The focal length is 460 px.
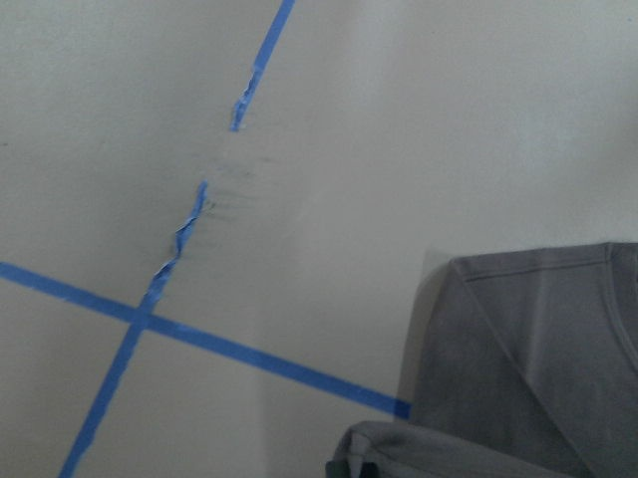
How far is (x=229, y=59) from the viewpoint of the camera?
36.0cm

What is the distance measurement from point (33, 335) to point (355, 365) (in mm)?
200

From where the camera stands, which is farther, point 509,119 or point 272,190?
point 509,119

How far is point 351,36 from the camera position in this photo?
37.3 cm

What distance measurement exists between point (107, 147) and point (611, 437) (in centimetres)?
38.3

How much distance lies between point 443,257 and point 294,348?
4.64 inches

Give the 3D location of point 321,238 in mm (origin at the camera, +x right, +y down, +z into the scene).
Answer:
(1, -2, 317)

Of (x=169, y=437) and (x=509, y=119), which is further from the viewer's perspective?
(x=509, y=119)

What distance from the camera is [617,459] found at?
279mm

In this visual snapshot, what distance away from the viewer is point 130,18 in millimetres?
367

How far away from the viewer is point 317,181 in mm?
330

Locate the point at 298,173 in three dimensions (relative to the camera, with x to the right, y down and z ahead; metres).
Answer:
(-0.015, -0.049, 0.332)

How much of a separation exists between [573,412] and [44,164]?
0.386m

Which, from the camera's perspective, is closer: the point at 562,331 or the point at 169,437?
the point at 169,437

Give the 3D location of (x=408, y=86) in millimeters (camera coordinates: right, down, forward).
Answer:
(69, -121, 361)

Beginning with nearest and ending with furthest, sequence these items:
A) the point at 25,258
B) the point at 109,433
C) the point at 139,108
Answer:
the point at 109,433 → the point at 25,258 → the point at 139,108

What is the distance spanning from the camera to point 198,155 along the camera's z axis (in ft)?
1.088

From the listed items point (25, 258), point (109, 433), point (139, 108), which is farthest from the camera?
point (139, 108)

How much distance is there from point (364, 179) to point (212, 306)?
13.7 cm

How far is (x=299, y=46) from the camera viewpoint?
367 mm

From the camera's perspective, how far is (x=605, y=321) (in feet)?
1.009

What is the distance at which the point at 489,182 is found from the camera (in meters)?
0.338

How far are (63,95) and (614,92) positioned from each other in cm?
42.7
